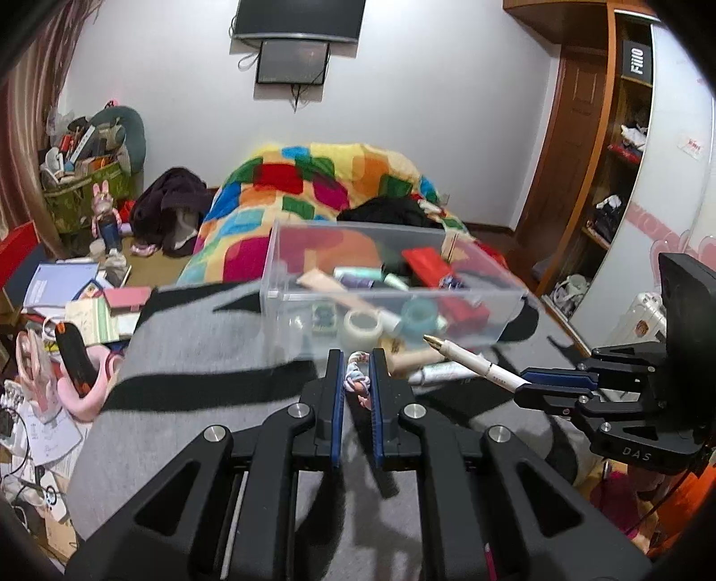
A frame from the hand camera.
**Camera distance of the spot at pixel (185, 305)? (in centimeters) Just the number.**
27

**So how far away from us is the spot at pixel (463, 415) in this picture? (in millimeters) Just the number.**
198

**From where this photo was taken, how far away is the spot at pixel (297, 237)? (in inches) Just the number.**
13

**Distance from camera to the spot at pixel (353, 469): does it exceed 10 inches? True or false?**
false

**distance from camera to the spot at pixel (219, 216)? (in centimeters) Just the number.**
69

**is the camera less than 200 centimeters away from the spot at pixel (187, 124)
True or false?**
true

